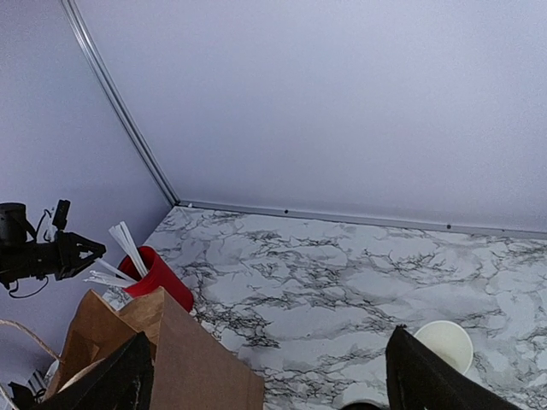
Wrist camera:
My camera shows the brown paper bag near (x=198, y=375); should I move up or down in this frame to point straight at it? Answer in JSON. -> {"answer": "down"}
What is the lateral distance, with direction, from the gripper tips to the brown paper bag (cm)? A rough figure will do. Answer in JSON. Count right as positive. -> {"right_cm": -6}
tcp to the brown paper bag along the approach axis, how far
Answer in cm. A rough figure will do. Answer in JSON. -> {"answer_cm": 8}
